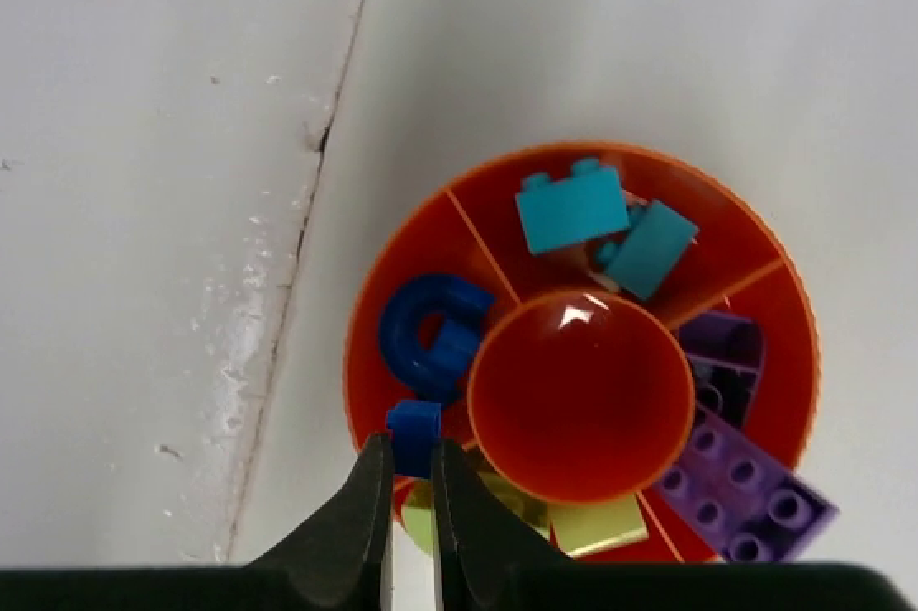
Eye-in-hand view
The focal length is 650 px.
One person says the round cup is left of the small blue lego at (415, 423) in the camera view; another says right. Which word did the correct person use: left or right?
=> Right
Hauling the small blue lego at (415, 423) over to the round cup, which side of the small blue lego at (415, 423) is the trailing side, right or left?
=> Left
